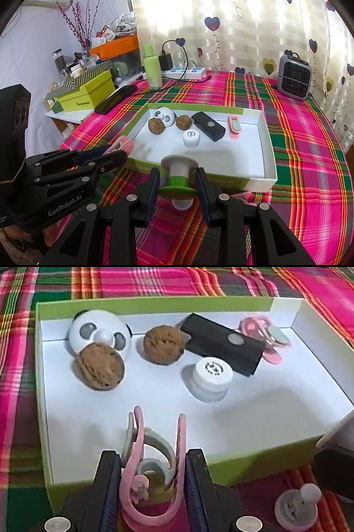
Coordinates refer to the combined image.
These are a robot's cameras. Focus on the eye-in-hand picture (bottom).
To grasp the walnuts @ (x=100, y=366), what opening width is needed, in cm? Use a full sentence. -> The walnuts @ (x=100, y=366) measures 3.2 centimeters across.
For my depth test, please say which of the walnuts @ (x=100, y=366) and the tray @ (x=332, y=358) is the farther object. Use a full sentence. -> Of the walnuts @ (x=100, y=366) and the tray @ (x=332, y=358), the camera is farther from the tray.
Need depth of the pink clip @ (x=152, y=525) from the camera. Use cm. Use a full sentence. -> Seen from the camera, the pink clip @ (x=152, y=525) lies at a depth of 10.8 centimeters.
